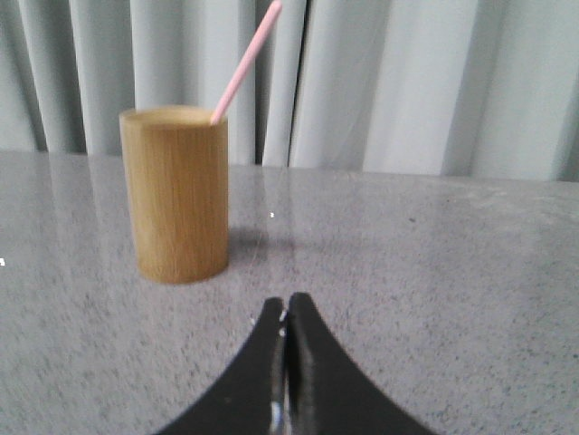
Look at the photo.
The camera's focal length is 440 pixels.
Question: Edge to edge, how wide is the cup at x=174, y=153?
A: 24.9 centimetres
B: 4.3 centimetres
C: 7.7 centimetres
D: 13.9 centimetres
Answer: C

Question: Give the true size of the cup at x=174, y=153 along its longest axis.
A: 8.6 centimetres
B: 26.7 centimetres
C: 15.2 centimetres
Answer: C

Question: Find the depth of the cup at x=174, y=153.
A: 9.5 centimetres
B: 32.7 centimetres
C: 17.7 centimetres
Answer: B

